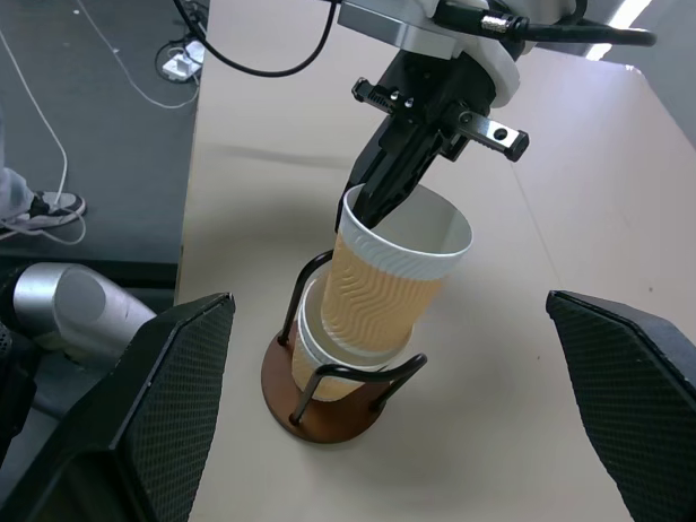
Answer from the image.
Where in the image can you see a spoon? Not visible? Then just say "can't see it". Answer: can't see it
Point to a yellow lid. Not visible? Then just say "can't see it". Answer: can't see it
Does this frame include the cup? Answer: Yes.
